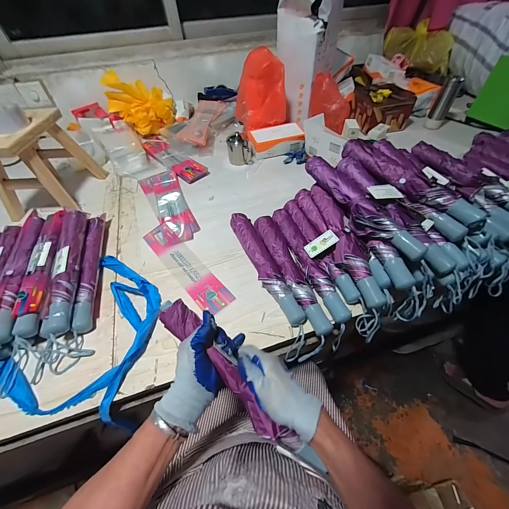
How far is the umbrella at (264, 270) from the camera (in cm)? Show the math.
Endpoints: (233, 213), (299, 325)
Physical size ~ 31.9 cm
Size in pixels = sqrt((299 - 233)**2 + (325 - 213)**2) = 130 px
Focal length ~ 240 px
Distance = focal length * physical size / size in pixels = 240 * 31.9 / 130 = 58.9 cm
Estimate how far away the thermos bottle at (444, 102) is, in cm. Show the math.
Endpoints: (456, 75), (430, 129)
Physical size ~ 23.9 cm
Size in pixels = sqrt((456 - 430)**2 + (129 - 75)**2) = 60 px
Distance = focal length * physical size / size in pixels = 240 * 23.9 / 60 = 95.6 cm
